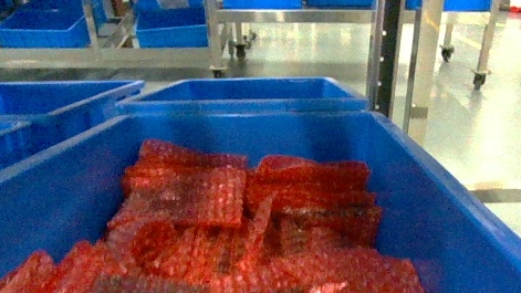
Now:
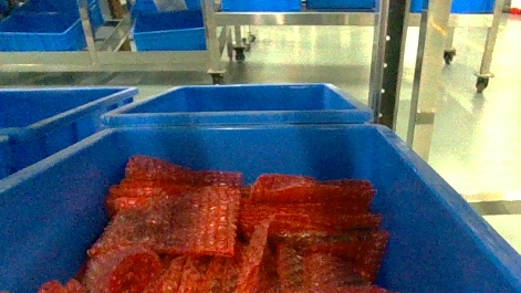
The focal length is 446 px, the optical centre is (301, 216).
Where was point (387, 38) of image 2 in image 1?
[383, 33]
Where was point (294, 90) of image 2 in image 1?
[295, 83]
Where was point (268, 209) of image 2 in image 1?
[271, 187]
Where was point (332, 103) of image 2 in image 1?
[331, 93]
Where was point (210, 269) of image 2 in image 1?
[219, 238]
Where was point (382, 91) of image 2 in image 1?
[378, 84]
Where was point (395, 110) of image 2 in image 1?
[391, 103]
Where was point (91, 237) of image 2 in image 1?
[109, 211]
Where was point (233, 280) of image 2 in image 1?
[241, 248]
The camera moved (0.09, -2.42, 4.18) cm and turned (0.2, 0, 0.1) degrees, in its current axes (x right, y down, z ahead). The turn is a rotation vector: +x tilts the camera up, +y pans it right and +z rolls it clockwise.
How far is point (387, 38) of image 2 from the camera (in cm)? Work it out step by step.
Same point in image 1: (383, 33)
Lens distortion: small
With the camera's turn undone = (383, 33) rotated by (-0.2, 0, -0.1) degrees = (383, 35)
Shift in x = 383 - 387 = -4 px, too small to triangulate
Depth by eye ≈ 78.4 cm
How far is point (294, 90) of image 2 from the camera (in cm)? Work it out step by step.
Same point in image 1: (295, 83)
Lens distortion: small
With the camera's turn undone = (295, 83) rotated by (-0.2, 0, -0.1) degrees = (295, 85)
Shift in y = 85 - 90 = -5 px, too small to triangulate
Depth by eye ≈ 100.8 cm
